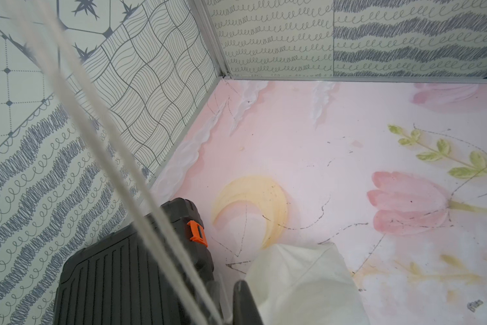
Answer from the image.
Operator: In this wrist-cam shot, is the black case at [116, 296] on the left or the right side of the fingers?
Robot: left
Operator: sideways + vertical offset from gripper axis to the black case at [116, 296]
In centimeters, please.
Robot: 17 centimeters left, 23 centimeters down
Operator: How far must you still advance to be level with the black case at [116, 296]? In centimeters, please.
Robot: roughly 16 centimeters
